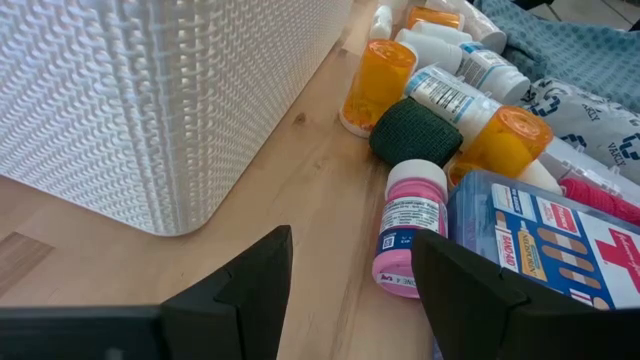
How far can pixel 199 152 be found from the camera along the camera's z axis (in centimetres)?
13.0

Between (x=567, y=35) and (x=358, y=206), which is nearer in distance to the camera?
(x=358, y=206)

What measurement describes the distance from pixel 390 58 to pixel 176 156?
0.183 m

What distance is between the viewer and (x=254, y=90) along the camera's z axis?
0.157 m

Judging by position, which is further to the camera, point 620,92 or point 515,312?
point 620,92

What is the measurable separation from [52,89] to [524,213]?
8.91 inches

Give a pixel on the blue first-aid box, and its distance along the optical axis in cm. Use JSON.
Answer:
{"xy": [545, 235], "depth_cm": 17.8}

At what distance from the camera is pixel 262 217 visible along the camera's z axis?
0.592 feet

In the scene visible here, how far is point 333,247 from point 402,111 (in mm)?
117

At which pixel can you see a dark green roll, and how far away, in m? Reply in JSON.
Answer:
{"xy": [415, 130], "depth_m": 0.230}

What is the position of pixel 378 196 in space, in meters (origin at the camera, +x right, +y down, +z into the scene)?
(0.036, 0.009, 0.209)

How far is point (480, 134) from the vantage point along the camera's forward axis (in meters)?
0.237

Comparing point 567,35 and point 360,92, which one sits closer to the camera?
point 360,92

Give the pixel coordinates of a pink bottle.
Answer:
(409,230)

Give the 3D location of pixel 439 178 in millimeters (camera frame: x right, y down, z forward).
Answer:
(73, -3, 203)

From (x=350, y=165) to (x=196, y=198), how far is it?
0.108m

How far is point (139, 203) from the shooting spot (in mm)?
141

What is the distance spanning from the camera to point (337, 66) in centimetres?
30.1

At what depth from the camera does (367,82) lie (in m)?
0.253

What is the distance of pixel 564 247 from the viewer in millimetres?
176
